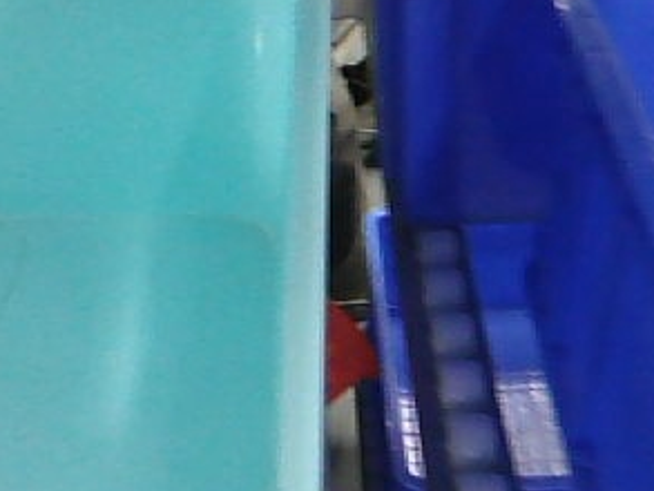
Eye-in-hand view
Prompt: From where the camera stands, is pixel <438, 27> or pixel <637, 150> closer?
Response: Pixel <637, 150>

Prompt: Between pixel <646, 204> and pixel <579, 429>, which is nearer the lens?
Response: Pixel <646, 204>

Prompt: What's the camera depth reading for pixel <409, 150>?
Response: About 59.5 cm

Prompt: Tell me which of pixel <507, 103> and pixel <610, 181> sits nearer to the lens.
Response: Pixel <610, 181>

